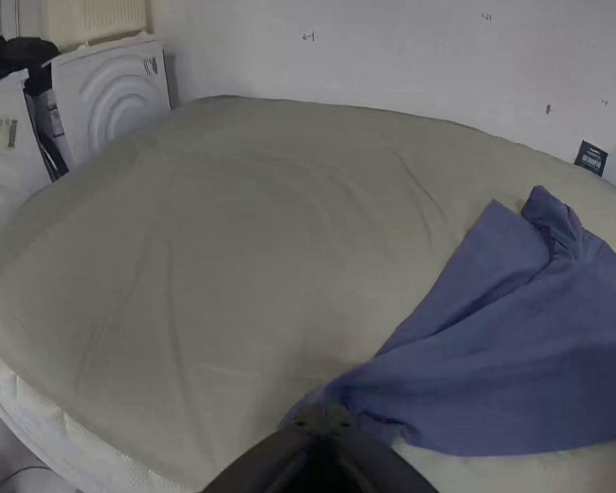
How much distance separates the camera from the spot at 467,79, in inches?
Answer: 34.5 inches
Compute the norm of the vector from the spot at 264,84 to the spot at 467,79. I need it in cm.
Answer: 79.9 centimeters
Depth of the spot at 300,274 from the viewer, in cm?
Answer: 29.2 centimeters
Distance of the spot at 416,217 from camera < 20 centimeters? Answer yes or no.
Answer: No
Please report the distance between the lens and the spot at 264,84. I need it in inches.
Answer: 43.2 inches
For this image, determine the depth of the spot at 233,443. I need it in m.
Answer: 0.164 meters
